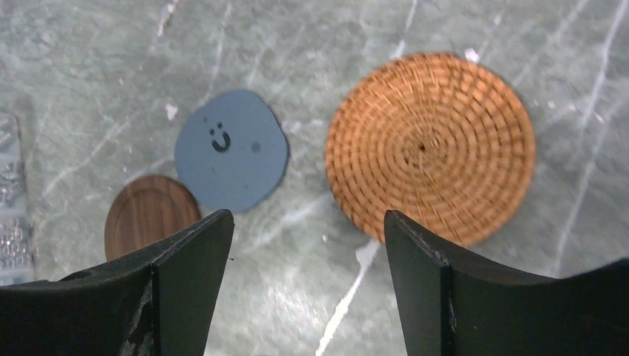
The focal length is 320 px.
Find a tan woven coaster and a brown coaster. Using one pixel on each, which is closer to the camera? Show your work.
Tan woven coaster: at (431, 142), depth: about 17.3 cm
Brown coaster: at (153, 209), depth: about 23.2 cm
Comparison: 17.3 < 23.2
Answer: tan woven coaster
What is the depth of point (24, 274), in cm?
27.3
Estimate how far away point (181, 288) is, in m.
0.10
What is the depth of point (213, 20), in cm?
23.7
